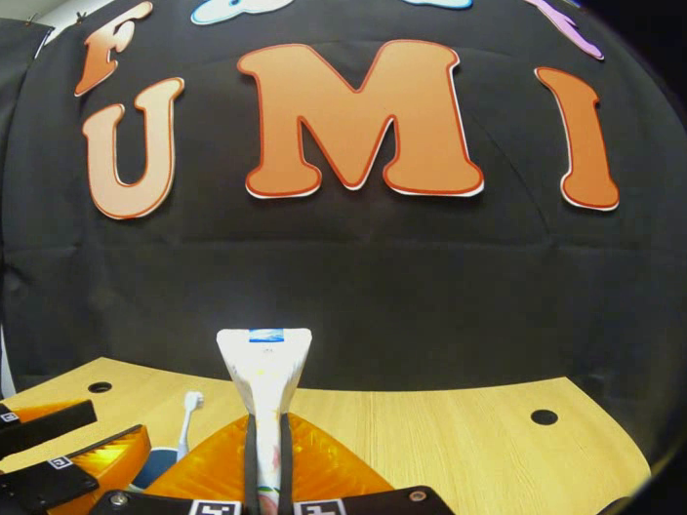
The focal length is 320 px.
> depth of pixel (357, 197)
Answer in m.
0.452
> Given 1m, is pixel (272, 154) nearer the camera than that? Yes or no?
Yes.
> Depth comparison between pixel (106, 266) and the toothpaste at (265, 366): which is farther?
pixel (106, 266)
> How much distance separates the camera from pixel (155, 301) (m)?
0.546
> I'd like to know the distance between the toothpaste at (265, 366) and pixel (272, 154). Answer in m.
0.392
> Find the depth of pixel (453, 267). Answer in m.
0.460
